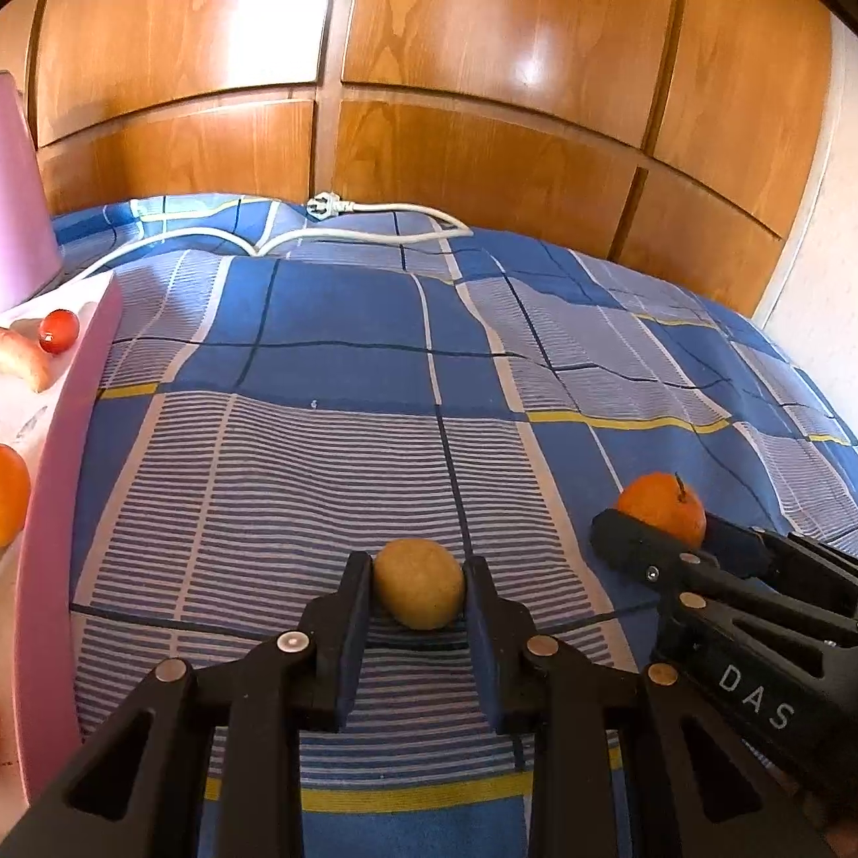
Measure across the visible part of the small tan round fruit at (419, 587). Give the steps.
Real span ≈ 2.6 cm
Edges: (419, 538), (419, 629)
Apparent span = 629 − 538 = 91 px
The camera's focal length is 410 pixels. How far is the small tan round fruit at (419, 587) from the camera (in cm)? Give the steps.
Depth = focal length × real span / apparent span = 410 × 2.6 / 91 = 11.7 cm
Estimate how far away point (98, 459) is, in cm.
13.3
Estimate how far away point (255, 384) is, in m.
0.181
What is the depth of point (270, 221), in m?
0.327
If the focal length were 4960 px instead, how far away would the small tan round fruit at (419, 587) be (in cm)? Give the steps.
Depth = focal length × real span / apparent span = 4960 × 2.6 / 91 = 141.7 cm
